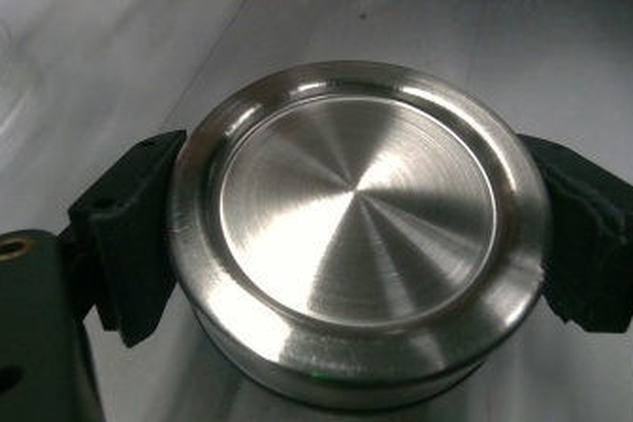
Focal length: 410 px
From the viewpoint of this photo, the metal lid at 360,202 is 80 mm away.
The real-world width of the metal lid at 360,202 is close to 71 mm.
